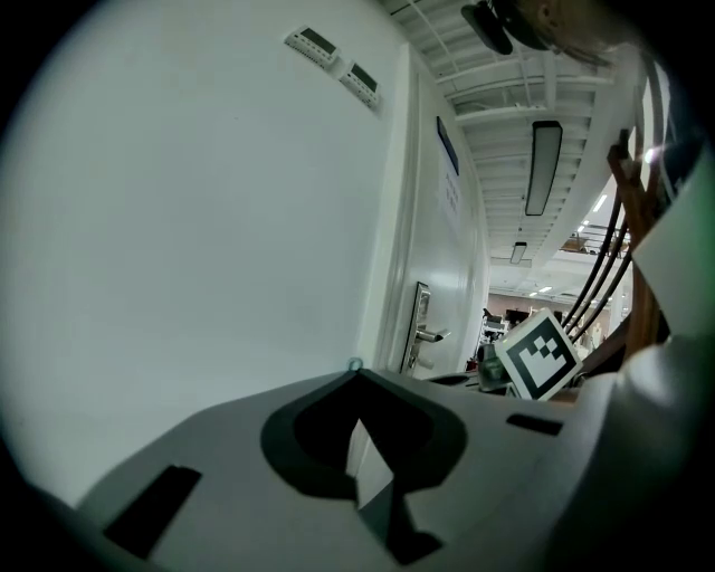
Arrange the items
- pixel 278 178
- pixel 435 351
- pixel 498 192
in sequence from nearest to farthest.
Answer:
pixel 278 178 < pixel 435 351 < pixel 498 192

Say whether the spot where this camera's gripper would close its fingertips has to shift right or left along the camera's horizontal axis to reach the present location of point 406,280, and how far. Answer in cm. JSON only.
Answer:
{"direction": "right", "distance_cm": 9.6}

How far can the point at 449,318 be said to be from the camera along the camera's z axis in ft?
2.27

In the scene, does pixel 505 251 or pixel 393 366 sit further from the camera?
pixel 505 251

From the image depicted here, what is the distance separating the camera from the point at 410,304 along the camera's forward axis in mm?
382

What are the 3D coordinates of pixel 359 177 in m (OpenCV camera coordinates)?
(0.002, -0.164, 0.227)

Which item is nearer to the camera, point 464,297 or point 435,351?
point 435,351

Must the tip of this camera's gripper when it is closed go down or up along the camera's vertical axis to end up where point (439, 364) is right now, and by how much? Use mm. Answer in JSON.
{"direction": "down", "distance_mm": 307}

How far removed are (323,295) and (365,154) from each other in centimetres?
23.2

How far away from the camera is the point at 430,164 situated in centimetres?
40.6

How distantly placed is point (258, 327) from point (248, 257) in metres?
0.07

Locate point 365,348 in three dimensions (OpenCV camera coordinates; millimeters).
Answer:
(13, 100, 261)

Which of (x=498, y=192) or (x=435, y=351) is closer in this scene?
(x=435, y=351)

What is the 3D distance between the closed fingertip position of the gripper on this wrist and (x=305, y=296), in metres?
0.11

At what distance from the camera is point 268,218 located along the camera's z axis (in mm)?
148

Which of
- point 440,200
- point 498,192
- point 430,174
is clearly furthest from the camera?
point 498,192

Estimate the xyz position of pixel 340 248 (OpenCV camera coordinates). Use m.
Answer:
(-0.023, -0.050, 0.219)

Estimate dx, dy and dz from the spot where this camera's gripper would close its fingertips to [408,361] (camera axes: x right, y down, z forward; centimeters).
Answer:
(11.9, 13.5, 28.2)

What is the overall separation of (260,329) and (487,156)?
6.971 feet

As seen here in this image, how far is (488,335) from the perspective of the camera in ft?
15.84

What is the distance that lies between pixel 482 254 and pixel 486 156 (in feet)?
3.33

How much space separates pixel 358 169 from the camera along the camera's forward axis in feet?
0.73

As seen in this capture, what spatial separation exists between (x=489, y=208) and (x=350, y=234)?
2.73m

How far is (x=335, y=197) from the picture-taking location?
0.667ft

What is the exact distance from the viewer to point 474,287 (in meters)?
1.22

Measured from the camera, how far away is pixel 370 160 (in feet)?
0.79

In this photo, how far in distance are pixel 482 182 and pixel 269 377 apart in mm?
2447
